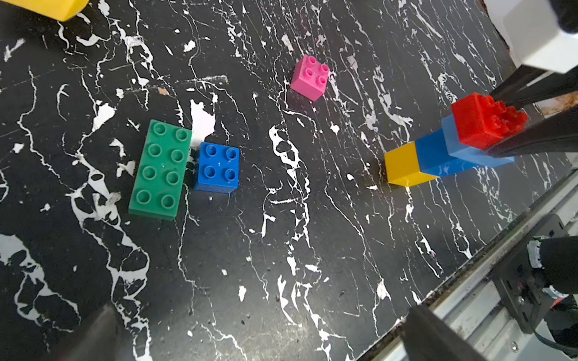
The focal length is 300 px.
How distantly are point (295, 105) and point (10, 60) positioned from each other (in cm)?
23.3

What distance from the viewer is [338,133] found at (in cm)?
32.1

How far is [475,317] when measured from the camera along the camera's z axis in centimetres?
35.0

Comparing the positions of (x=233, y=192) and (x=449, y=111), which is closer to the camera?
(x=233, y=192)

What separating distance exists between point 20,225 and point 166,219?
0.086 meters

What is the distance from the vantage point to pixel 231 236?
0.236m

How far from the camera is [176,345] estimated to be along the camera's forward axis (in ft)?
0.657

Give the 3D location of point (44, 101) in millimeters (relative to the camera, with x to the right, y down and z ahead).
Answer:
(-173, -53, 191)

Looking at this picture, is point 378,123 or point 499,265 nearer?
point 378,123

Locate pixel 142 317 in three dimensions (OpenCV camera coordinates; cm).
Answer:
(-9.7, 8.4, 19.4)

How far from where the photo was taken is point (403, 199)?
34.4cm

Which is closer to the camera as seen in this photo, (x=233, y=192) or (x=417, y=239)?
(x=233, y=192)

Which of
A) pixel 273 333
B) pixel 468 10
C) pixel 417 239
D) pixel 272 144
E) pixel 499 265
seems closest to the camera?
pixel 273 333

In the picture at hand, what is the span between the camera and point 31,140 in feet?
0.600

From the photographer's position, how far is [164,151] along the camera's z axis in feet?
0.675

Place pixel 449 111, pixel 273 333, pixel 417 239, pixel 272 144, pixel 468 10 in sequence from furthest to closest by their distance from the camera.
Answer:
pixel 468 10 → pixel 449 111 → pixel 417 239 → pixel 272 144 → pixel 273 333

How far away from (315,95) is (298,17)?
104mm

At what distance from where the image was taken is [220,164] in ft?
0.739

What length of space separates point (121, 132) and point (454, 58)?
502 mm

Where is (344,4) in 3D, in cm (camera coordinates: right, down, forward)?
(7.2, -22.1, 38.5)

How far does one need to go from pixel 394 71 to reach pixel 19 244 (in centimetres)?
41.8

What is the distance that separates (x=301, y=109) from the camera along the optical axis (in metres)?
0.304

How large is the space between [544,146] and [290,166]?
182 millimetres
